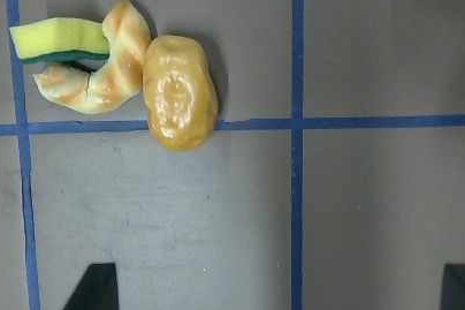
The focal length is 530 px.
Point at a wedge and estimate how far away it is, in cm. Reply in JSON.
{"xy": [58, 40], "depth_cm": 40.1}
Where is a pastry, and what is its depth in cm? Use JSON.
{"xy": [126, 62], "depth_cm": 42.8}
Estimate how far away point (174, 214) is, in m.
0.467
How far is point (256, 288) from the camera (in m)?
0.472
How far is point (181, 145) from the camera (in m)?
0.421
